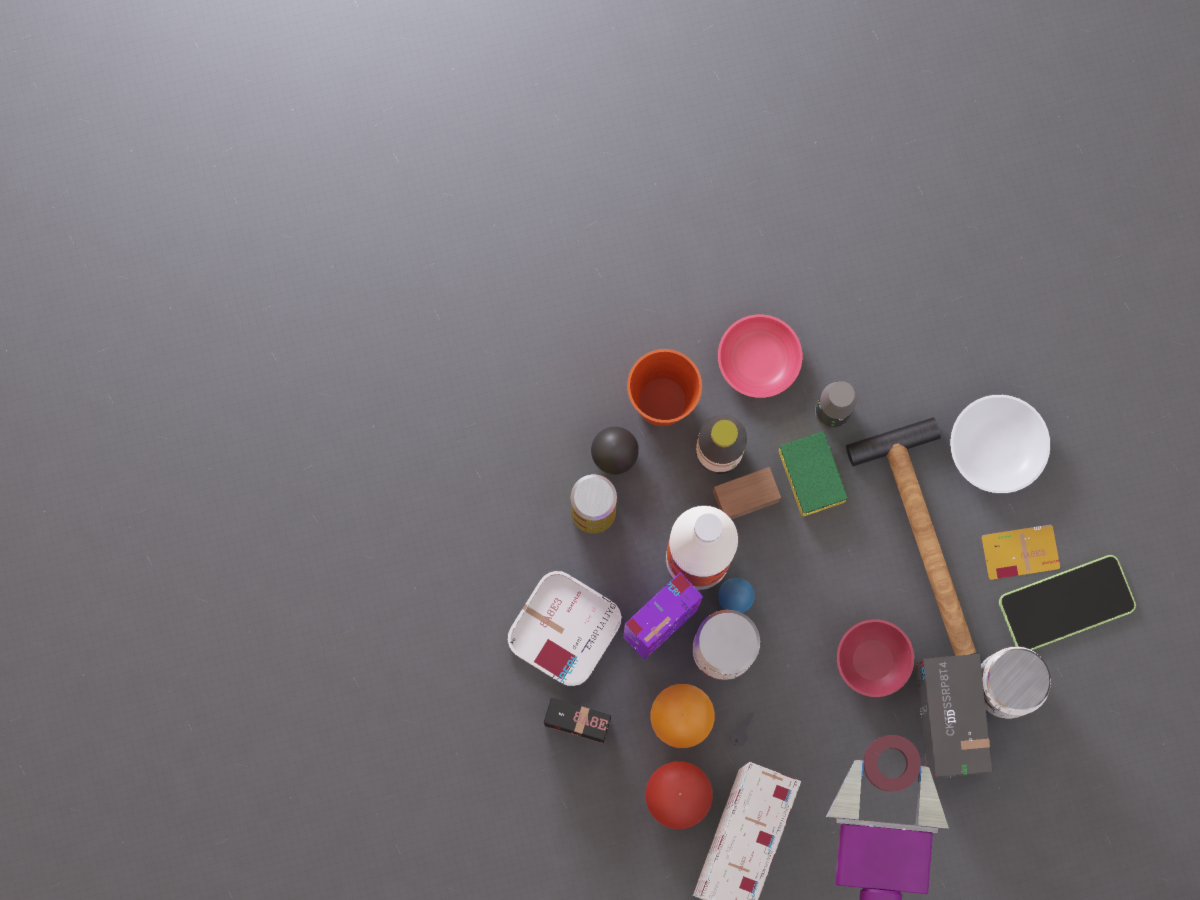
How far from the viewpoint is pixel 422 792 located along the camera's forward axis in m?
3.245

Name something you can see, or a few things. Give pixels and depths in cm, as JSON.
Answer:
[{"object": "ball", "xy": [736, 595], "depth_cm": 323.8}, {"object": "box", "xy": [577, 720], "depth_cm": 317.4}]

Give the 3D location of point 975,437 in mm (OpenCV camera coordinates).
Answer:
(449, -15, 3307)

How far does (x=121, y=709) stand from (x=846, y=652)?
857 mm

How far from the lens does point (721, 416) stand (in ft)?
10.538

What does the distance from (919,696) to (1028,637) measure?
14.7cm

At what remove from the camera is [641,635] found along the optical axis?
309.2cm

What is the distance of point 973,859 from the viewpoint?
3236 millimetres

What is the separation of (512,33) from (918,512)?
0.767m

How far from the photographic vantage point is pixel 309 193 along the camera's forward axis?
3.353 meters

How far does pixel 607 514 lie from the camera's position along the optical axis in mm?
3163

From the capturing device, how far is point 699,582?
3197 mm

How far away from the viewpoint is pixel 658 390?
331.4cm

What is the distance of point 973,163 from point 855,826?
0.906m

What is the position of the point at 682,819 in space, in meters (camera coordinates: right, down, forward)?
(0.095, 0.425, 3.180)
